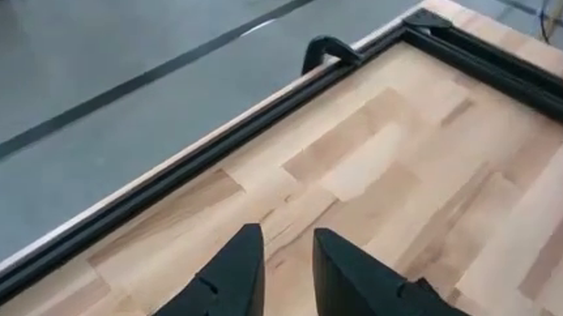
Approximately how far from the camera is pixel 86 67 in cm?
190.0

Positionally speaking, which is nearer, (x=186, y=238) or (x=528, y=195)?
(x=186, y=238)

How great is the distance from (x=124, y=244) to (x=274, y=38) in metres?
1.909

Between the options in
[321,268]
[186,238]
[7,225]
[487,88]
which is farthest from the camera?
[7,225]

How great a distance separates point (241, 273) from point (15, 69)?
2178 mm

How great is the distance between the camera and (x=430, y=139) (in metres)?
0.553

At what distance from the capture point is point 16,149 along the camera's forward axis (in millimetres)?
1537

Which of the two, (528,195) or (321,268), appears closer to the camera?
(321,268)

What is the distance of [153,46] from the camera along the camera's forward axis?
6.744 ft

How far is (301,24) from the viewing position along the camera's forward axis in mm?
2290

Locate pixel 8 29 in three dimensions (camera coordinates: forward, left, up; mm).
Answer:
(2035, 1368, 645)

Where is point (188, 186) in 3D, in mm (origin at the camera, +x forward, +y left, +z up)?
(464, 104, -31)

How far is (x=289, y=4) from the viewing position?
242.0cm

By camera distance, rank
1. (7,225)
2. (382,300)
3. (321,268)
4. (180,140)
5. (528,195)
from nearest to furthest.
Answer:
(382,300), (321,268), (528,195), (7,225), (180,140)

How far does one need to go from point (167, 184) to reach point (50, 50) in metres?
1.873

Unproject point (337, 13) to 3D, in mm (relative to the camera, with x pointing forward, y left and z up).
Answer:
(2394, -306, 800)

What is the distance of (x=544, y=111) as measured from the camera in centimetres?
60.6

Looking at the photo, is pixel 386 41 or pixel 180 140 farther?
pixel 180 140

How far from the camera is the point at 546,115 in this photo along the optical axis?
60.5cm

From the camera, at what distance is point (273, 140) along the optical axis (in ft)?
1.718

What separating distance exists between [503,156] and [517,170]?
0.025m

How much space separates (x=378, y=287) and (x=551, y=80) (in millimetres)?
689

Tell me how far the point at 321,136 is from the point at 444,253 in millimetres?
197
